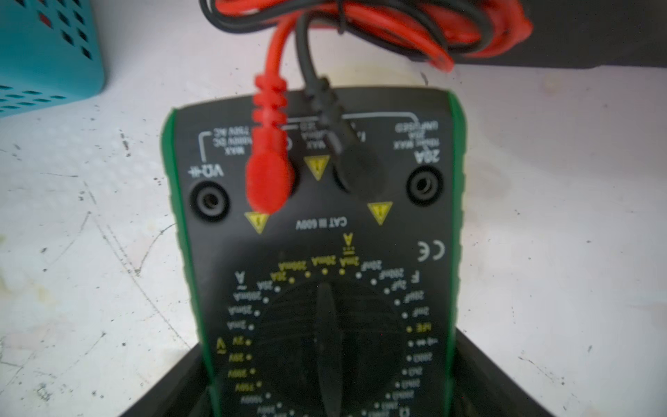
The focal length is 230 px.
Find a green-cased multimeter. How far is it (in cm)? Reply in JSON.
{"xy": [325, 284], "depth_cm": 6.3}
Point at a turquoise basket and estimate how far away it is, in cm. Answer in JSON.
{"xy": [56, 37], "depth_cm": 12.8}
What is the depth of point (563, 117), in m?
0.17
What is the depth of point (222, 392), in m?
0.07
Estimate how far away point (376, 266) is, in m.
0.06
